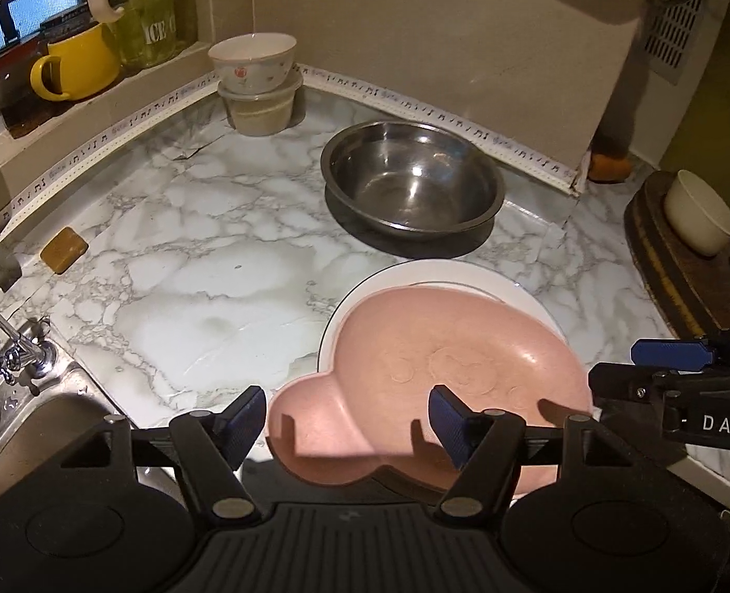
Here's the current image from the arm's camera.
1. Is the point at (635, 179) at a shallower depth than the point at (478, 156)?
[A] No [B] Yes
[A]
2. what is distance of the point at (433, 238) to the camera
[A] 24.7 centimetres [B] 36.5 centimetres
[B]
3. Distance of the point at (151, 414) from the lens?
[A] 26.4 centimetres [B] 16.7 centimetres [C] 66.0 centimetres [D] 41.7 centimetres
[A]
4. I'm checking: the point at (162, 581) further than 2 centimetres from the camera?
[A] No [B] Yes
[B]
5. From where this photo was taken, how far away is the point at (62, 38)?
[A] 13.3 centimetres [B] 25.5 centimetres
[B]
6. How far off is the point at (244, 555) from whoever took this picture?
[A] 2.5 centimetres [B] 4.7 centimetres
[B]
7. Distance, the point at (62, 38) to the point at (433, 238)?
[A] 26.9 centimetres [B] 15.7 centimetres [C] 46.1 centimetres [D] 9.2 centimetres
[C]
